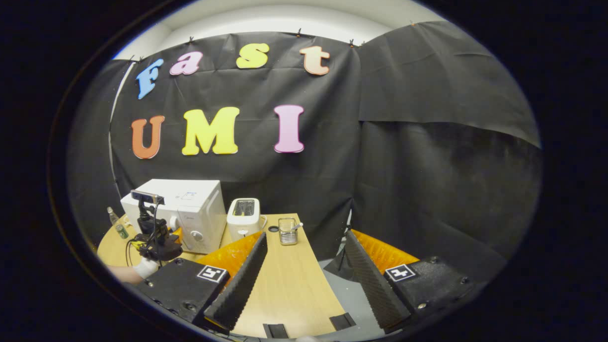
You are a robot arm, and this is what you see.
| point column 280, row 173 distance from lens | 929 millimetres |
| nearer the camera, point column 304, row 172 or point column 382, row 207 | point column 382, row 207 |
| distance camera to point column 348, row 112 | 899 millimetres |
